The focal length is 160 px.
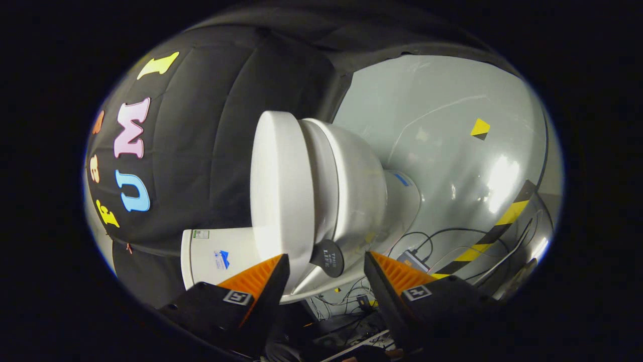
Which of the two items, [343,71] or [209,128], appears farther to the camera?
[343,71]

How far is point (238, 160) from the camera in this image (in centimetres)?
74.7

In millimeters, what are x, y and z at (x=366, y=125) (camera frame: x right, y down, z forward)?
(180, -314, 662)

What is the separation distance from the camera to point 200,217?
2.560 feet

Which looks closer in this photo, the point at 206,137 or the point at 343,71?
the point at 206,137

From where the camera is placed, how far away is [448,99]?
1.107 feet

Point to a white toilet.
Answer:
(351, 186)

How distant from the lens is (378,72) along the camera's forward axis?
556 mm

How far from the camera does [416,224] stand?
482 mm

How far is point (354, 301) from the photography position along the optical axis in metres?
0.649

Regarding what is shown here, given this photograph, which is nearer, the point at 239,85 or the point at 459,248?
the point at 459,248

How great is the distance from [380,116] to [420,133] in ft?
0.681

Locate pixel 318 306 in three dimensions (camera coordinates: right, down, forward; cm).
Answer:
(-5.5, 102.8, 92.7)

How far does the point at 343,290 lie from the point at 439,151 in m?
0.860

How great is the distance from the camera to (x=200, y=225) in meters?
0.808

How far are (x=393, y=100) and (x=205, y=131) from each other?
32.61 inches

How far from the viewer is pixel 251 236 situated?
485 mm

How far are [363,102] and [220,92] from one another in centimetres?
66.3

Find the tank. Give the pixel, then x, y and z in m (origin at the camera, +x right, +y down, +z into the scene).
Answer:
[216, 259], at (-0.331, 0.248, 0.368)
